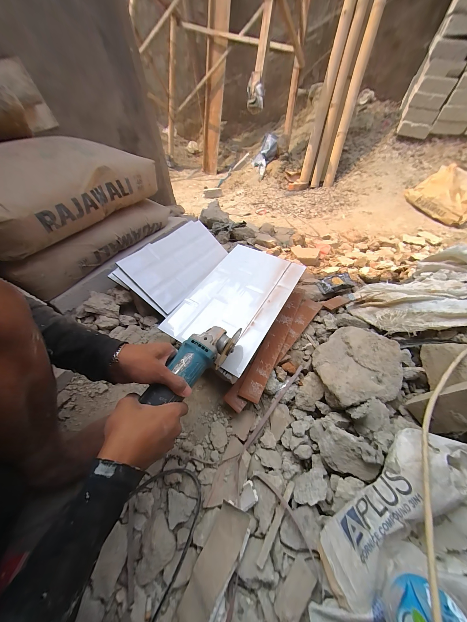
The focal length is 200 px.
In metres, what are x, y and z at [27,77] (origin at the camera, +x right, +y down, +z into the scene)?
(-0.636, -0.720, 0.624)

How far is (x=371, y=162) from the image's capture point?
5.102 ft

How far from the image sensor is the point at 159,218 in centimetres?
78.6

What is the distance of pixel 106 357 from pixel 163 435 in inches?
5.60

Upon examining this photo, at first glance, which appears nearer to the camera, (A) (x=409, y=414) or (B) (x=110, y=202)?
(A) (x=409, y=414)

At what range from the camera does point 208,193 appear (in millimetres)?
1818

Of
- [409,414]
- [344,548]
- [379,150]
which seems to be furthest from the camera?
[379,150]

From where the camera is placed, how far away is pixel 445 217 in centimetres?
114.1

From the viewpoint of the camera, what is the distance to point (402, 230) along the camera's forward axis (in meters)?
1.168

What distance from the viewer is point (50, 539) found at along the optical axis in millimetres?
198

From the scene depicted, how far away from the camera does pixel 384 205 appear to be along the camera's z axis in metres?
1.300

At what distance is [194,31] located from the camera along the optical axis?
1.580 metres

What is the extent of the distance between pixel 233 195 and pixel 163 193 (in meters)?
0.823

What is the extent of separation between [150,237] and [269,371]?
64.3 cm

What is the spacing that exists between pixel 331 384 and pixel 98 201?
75.0 centimetres

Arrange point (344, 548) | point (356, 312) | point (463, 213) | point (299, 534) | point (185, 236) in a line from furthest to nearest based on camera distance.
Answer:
point (463, 213) → point (185, 236) → point (356, 312) → point (299, 534) → point (344, 548)

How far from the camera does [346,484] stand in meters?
0.340

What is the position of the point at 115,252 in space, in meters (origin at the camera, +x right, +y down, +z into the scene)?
(-0.387, -0.192, 0.665)

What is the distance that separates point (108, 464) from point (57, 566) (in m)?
0.078

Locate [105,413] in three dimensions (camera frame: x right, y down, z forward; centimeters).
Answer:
(-32.0, 25.7, 50.5)

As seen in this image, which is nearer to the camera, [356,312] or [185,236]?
[356,312]

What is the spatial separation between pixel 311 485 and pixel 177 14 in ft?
9.320

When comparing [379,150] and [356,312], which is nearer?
[356,312]
